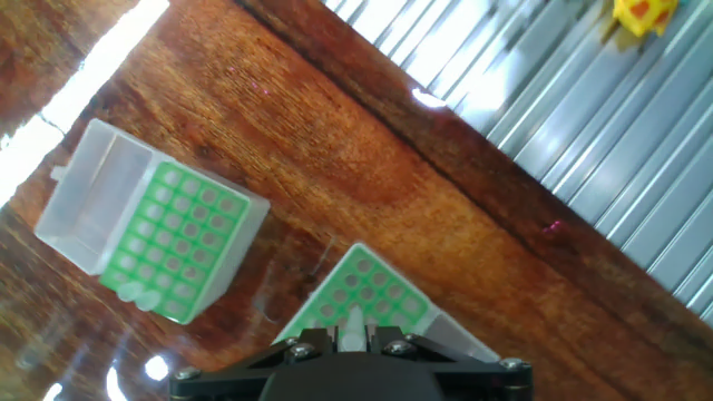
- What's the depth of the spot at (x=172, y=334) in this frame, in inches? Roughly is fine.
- ~22 in.
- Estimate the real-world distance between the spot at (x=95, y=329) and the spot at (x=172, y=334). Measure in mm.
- ~87 mm.
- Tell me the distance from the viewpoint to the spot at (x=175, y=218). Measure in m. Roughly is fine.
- ~0.44 m.
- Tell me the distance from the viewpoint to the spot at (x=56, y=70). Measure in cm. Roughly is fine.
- ~58 cm.
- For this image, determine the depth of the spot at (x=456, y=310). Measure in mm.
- ~571 mm.
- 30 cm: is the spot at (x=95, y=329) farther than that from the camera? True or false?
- True.
